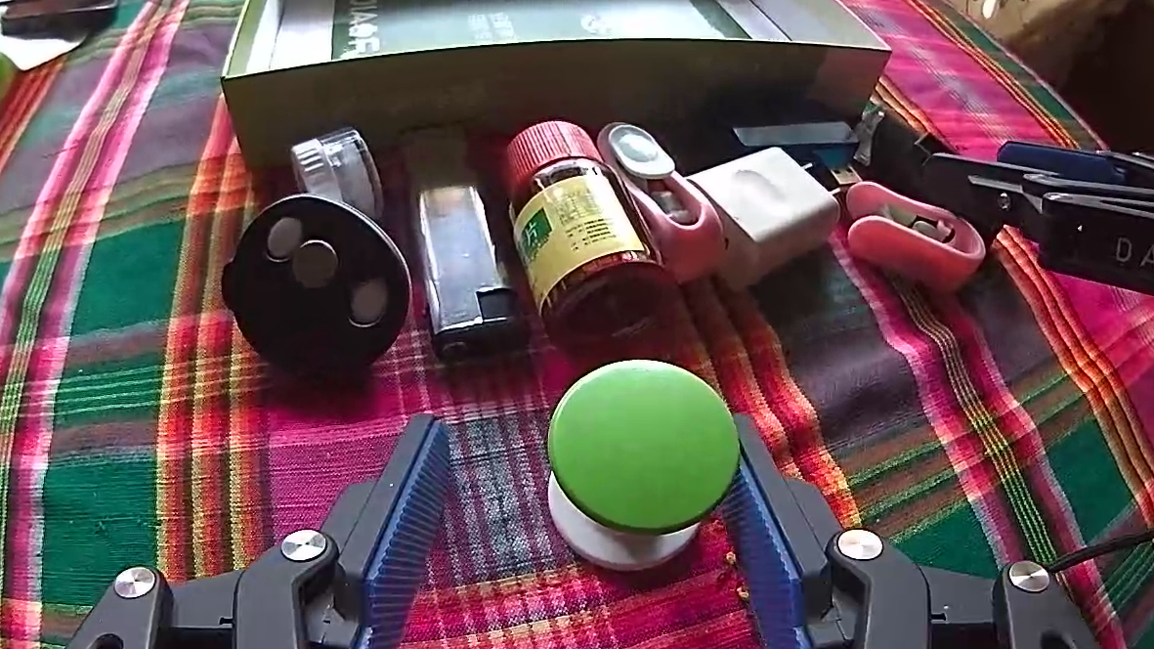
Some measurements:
Q: For my lab report, what is the width of the round disc located at (645, 444)? (in cm) Format: JSON
A: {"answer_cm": 3.4}
Q: The round disc located at (645, 444) to the box located at (509, 16), how far? (in cm) Format: JSON
A: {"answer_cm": 21.0}
Q: Which one is more in the foreground, the box located at (509, 16) or the round disc located at (645, 444)? Format: JSON
A: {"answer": "round disc"}
